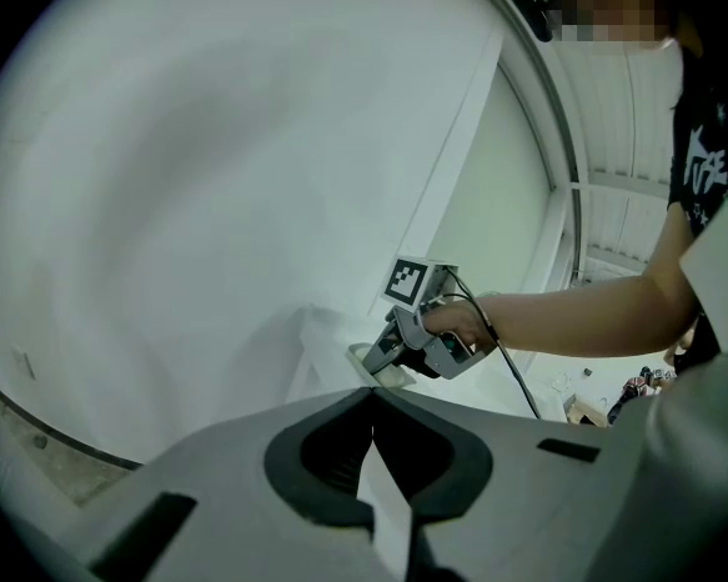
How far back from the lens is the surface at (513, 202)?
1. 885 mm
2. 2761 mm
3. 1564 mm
1
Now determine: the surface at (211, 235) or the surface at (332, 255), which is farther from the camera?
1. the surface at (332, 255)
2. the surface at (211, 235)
1
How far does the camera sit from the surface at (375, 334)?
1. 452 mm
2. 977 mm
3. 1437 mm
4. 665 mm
1
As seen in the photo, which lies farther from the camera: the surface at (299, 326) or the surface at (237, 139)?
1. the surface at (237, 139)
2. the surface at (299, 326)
2
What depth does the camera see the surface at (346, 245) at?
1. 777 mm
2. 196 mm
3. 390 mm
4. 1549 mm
3
